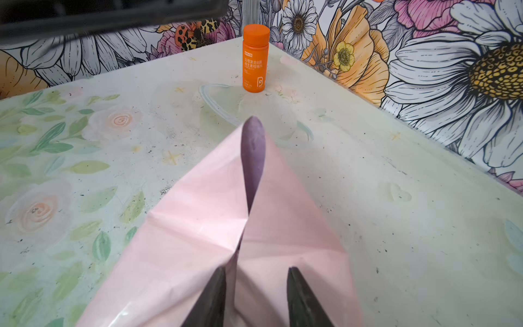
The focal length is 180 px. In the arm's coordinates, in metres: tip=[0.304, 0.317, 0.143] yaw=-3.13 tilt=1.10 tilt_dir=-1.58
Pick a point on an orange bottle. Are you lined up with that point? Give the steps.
Orange bottle: pixel (257, 33)
Where the gripper would land if lowered vertically: (248, 298)
Offset right in the image ≈ 0.006 m
Offset up in the image ≈ 0.385 m
Image right, in the arm's axes = (cos(yaw), sin(yaw)) = (cos(-3.13), sin(-3.13)) = (-1.000, -0.012)
Image up, in the arm's axes = (-sin(yaw), cos(yaw)) = (0.012, -1.000)
Move = offset right × image right + offset up × image up = 0.006 × (-1.000, -0.012) + 0.385 × (0.012, -1.000) = (-0.001, -0.385) m
Target = tip + move = (0.304, 0.317) + (-0.001, -0.385) = (0.303, -0.068) m
Length of the move = √((-0.001)² + (-0.385)²) = 0.385 m
Lined up (within 0.02 m)? 0.385 ≥ 0.02, so no
